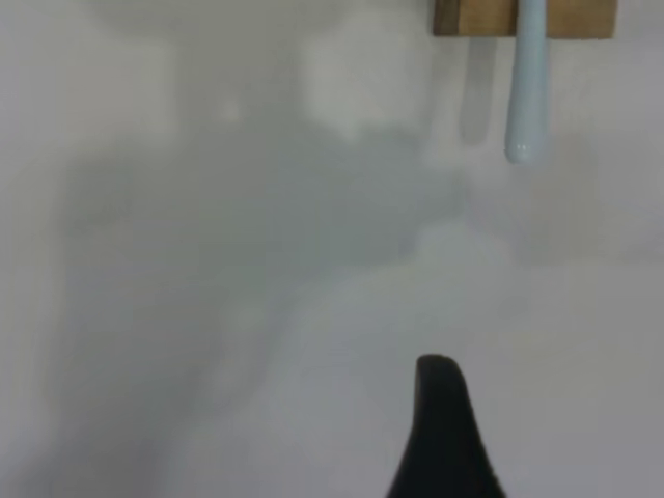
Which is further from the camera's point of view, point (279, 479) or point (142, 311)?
point (279, 479)

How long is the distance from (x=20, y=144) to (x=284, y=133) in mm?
108

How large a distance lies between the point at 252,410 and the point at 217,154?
0.12 m

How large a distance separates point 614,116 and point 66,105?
0.24 m

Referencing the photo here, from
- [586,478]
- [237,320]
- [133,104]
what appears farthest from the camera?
[586,478]

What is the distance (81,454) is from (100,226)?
4.27 inches

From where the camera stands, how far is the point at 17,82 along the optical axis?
0.26 meters

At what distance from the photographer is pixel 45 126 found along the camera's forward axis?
26.2 cm

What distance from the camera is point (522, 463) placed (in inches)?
13.08

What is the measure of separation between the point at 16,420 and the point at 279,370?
4.69 inches

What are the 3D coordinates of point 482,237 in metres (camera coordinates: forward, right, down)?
(0.300, 0.068, -0.009)

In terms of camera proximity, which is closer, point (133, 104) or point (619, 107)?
point (133, 104)

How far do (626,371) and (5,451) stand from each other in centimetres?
30.2

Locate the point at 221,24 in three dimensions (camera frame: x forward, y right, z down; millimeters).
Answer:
(263, -48, -96)

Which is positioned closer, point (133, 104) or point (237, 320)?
point (133, 104)

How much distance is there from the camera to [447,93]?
0.28 m

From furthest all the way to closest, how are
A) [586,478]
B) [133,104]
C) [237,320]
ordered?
1. [586,478]
2. [237,320]
3. [133,104]

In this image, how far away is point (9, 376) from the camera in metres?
0.28

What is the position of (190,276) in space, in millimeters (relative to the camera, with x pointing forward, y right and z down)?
(285, -66, 9)

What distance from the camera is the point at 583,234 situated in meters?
0.31

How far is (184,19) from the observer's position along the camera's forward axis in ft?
0.85

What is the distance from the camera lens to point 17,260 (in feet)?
0.89

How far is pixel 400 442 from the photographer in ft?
1.04
